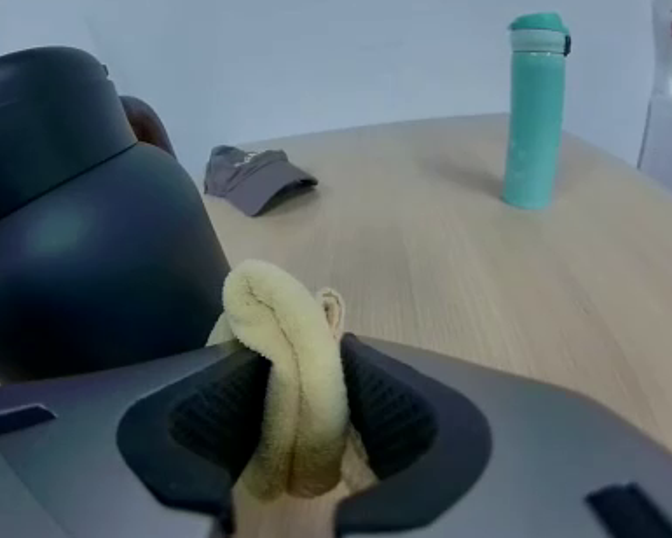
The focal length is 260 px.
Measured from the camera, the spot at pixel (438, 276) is 24.5 cm away.
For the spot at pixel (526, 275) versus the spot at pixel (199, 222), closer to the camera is the spot at pixel (199, 222).
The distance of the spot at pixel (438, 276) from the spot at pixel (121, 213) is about 24.2 cm.
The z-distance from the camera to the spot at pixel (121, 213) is 7.1 cm.
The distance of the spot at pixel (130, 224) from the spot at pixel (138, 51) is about 113.0 cm.
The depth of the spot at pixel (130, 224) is 7.3 cm.
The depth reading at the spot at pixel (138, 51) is 59.9 cm.
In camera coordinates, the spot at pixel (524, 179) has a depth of 27.6 cm.
